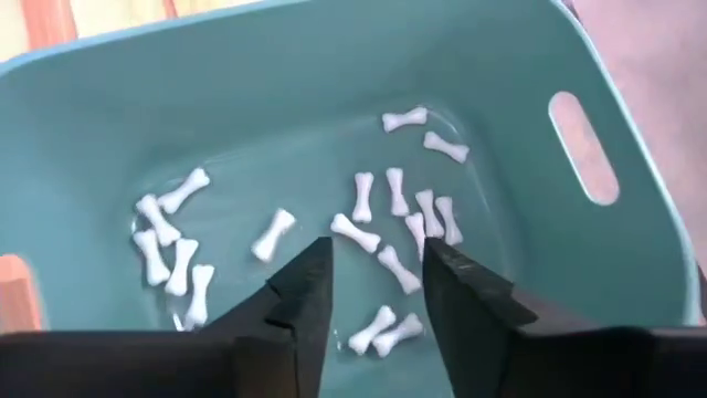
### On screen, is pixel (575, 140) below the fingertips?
no

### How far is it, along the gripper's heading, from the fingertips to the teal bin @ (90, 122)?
1.0 in

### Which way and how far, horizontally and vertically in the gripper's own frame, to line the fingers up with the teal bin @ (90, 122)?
left by 3.8 in and up by 1.5 in

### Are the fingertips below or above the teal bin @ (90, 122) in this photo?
below

